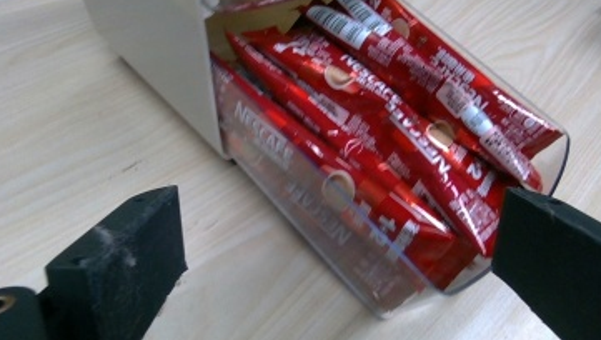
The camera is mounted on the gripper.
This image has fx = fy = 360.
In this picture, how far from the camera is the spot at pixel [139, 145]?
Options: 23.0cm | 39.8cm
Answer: 23.0cm
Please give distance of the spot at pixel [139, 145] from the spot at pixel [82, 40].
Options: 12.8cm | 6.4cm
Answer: 12.8cm
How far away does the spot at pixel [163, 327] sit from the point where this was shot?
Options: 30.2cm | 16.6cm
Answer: 16.6cm
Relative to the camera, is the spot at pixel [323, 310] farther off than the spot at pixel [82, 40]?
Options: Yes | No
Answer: No
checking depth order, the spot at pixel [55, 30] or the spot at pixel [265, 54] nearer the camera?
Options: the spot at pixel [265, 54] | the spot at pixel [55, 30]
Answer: the spot at pixel [265, 54]
